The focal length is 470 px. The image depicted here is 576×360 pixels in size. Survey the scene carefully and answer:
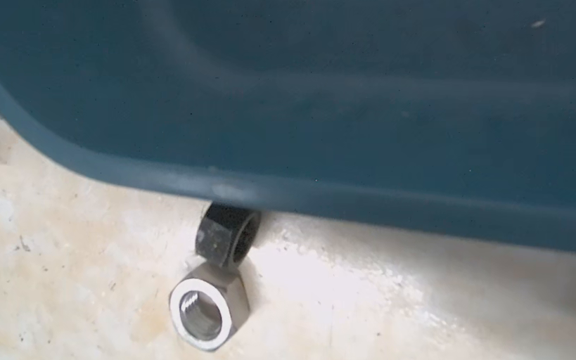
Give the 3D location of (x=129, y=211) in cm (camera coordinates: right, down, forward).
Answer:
(-6.0, 1.1, 17.3)

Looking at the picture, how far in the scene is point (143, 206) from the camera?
17.0cm

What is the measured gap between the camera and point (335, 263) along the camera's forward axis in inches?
5.86

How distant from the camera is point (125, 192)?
0.563ft

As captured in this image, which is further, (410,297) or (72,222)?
(72,222)

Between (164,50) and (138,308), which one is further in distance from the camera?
(138,308)

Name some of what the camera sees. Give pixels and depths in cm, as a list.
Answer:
- bright threaded nut (211,313): 16.5 cm
- tilted black nut (227,237): 13.9 cm

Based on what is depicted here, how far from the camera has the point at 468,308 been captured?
0.138 meters

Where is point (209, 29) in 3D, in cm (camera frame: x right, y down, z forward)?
(-2.5, -4.3, 14.2)

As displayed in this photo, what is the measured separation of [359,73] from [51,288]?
15.5cm

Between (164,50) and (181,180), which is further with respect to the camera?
(164,50)

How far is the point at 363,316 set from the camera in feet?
0.492

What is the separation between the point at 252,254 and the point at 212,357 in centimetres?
4.4

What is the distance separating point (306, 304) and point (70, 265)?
10.1 cm

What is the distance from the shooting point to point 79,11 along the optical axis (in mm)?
120

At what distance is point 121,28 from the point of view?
13.1cm

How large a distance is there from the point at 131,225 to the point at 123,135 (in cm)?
8.5

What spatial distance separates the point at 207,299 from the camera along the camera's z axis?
0.542 feet
